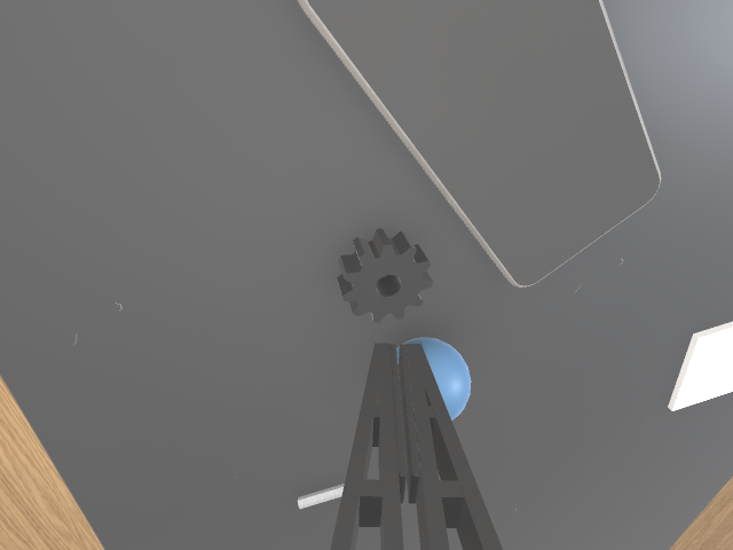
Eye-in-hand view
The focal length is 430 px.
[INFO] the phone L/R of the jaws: Right.
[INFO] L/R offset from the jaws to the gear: Left: 0.4 cm.
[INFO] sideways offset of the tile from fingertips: Right: 20.7 cm.
